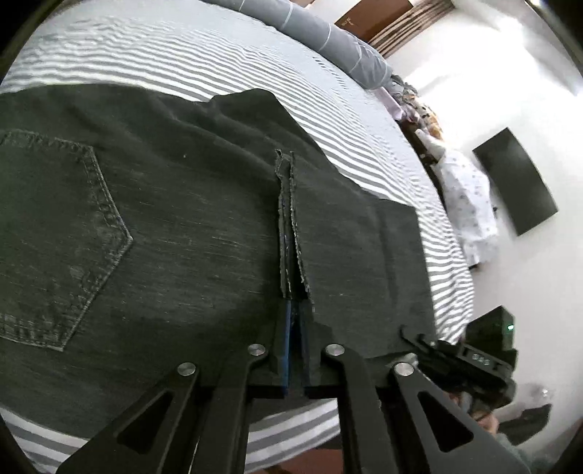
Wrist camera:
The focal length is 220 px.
**Which sits further from the lens, the point at x=225, y=379 or the point at x=136, y=241?**
point at x=136, y=241

**Give the 3D distance separating the point at x=219, y=228 and the point at x=248, y=256. Answer in inches. Just the number.**
0.9

**What's the distance from my viewpoint to the point at x=366, y=288 (inches)? Just the number.**
7.4

